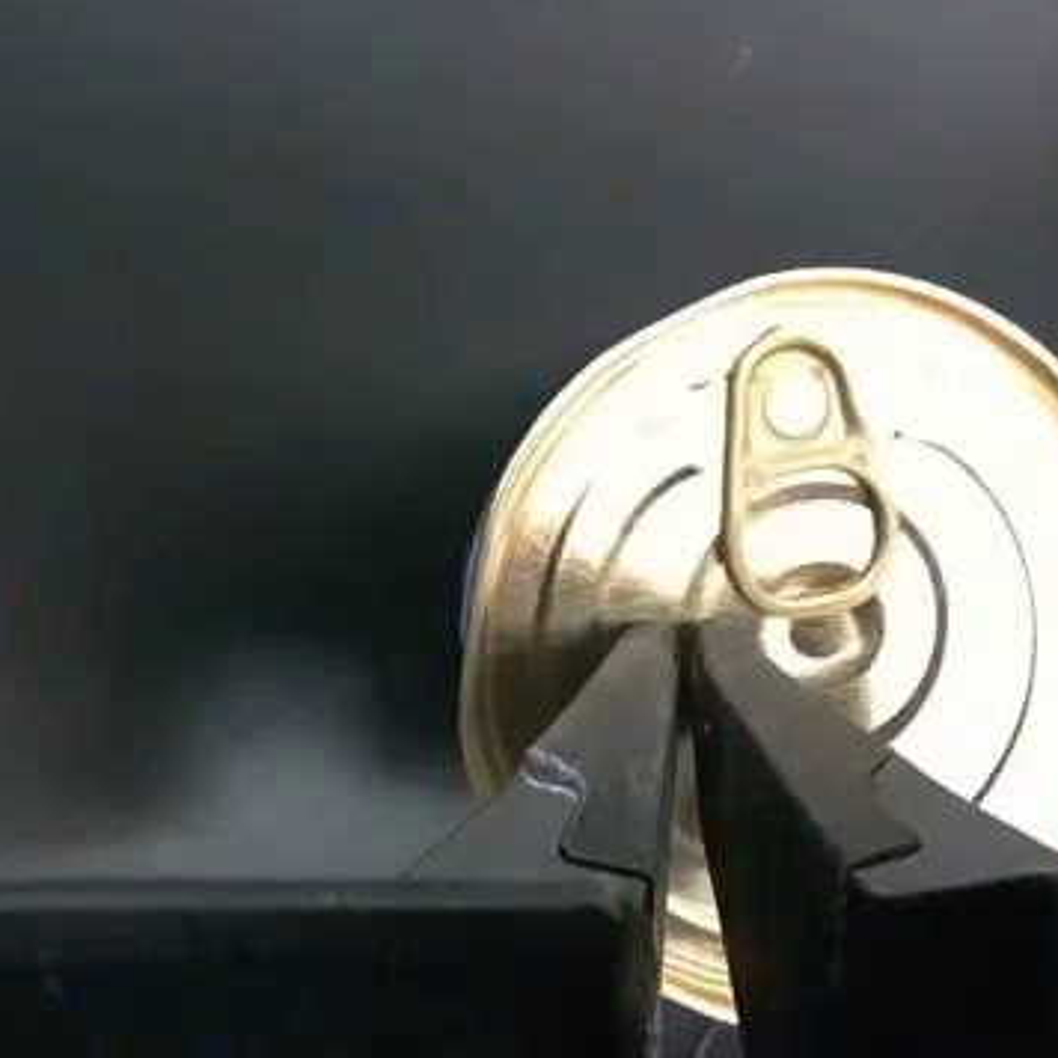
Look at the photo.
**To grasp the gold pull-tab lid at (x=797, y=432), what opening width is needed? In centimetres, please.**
1.7 centimetres

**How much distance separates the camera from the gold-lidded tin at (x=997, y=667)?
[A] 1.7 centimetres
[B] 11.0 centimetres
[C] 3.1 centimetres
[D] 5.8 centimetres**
[B] 11.0 centimetres

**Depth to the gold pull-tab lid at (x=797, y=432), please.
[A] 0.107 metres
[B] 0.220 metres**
[A] 0.107 metres

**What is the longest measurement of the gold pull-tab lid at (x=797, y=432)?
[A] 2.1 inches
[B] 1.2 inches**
[B] 1.2 inches

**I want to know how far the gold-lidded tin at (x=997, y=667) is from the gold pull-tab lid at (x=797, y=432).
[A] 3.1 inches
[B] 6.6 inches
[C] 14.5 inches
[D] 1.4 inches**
[D] 1.4 inches

